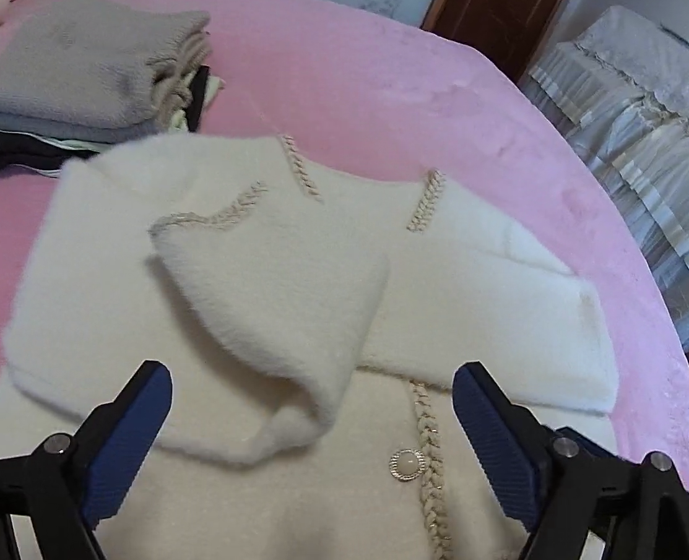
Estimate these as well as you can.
Camera distance of the spot at 150,413 in meters? A rough figure will do. Return JSON.
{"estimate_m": 0.09}
The spot at 509,375 and the spot at 312,483: which of them is farther from the lens? Return JSON.
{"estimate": "spot at 509,375"}
Camera-to-spot at 399,424 range in meters? A rough figure will do. Return JSON.
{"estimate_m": 0.24}
Please tell me whether the spot at 371,168 or the spot at 476,15 is farther from the camera. Return JSON.
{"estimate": "spot at 476,15"}
What is the depth value of the spot at 348,468 in meters? A rough figure will do. Return JSON.
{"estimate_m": 0.21}
Measure the spot at 399,424 to the spot at 150,413, straight line. I need it in meters. A rough figure will do. Return JSON.
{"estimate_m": 0.19}
how far between the spot at 312,483 and the spot at 476,15
I need it in meters. A rough figure will do. Return JSON.
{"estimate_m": 2.92}
So how far is the spot at 371,168 from the spot at 509,375 in meters? A rough figure will do. Return JSON.
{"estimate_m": 0.28}
